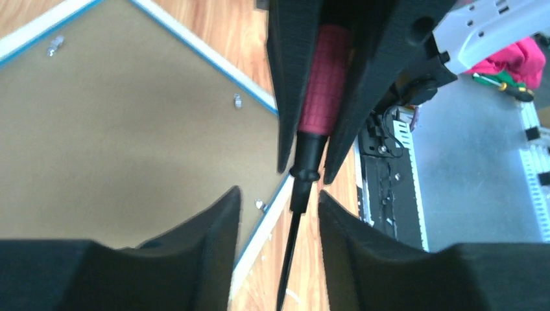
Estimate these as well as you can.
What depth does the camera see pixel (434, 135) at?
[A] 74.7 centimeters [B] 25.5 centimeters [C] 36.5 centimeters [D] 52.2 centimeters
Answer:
D
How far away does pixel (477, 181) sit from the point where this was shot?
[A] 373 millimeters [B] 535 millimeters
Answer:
B
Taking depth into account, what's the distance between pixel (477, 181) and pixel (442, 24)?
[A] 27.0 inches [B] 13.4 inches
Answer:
B
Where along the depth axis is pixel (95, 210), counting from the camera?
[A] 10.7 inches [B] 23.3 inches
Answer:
A
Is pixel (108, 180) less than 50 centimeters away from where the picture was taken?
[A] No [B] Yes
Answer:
B
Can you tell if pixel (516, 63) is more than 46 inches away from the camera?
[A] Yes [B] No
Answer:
B
